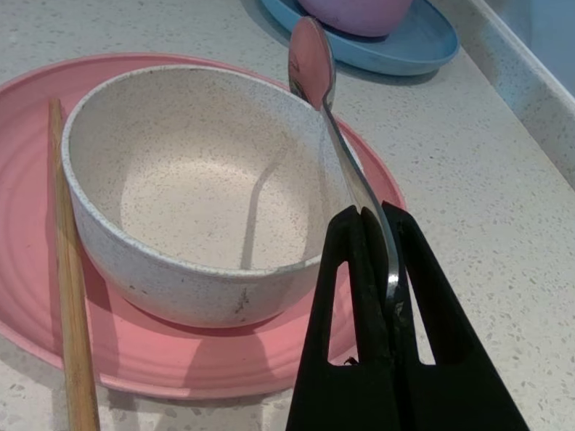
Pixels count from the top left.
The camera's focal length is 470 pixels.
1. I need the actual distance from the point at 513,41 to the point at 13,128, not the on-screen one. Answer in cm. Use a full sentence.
The 3D distance between the point at 513,41 and the point at 13,128 comes to 41.3 centimeters.
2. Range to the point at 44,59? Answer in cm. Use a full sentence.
The distance from the camera to the point at 44,59 is 28.8 centimeters.
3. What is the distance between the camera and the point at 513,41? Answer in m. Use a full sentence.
The camera sees the point at 513,41 at a depth of 0.431 meters.
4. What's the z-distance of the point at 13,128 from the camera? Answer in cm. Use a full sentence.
Looking through the camera, the point at 13,128 is about 22.3 centimeters away.
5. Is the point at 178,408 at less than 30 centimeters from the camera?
Yes
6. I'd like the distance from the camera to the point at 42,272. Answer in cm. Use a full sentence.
The z-distance from the camera to the point at 42,272 is 19.0 centimeters.
